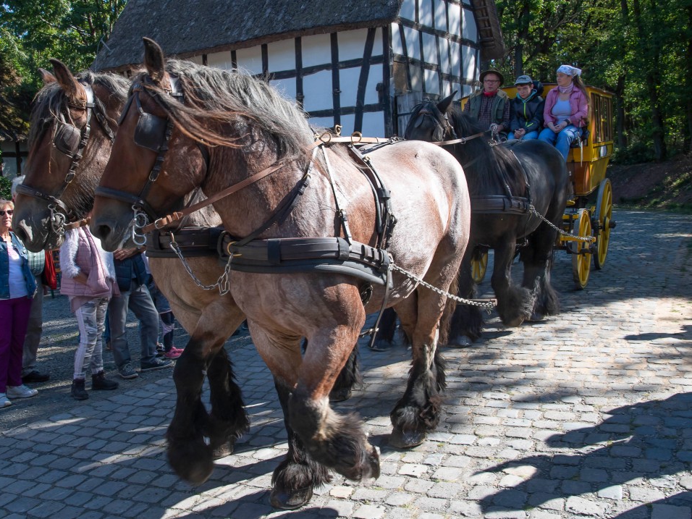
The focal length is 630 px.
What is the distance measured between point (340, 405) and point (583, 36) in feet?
90.9

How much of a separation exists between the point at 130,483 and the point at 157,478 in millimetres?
147

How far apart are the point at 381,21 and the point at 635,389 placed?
1040cm

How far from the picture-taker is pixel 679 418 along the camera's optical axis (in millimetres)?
3932

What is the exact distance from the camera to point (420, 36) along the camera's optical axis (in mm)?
14805

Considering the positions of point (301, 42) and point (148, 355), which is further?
point (301, 42)

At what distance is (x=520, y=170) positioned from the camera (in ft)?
19.9

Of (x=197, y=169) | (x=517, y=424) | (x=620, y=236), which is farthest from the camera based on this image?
(x=620, y=236)

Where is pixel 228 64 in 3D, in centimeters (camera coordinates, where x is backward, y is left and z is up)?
(-1499, 280, 464)

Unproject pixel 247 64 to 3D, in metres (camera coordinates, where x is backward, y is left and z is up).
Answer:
(-14.99, 2.34, 4.65)

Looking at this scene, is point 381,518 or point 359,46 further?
point 359,46

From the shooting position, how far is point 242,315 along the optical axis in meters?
3.48

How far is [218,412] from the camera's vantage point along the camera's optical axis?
152 inches

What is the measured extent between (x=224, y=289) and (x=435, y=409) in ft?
5.40

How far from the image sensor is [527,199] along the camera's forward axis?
19.6 feet

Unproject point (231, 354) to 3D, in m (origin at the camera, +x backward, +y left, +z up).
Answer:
(-6.34, 1.16, -0.95)

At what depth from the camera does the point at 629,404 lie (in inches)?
166

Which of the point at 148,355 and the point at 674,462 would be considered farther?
the point at 148,355

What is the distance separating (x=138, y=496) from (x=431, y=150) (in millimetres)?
2711

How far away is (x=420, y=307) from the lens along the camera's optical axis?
13.3 feet

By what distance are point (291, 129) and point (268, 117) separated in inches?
4.5

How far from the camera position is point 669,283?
27.2ft

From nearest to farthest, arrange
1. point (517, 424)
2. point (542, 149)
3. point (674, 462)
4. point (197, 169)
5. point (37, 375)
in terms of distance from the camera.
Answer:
point (197, 169) → point (674, 462) → point (517, 424) → point (37, 375) → point (542, 149)
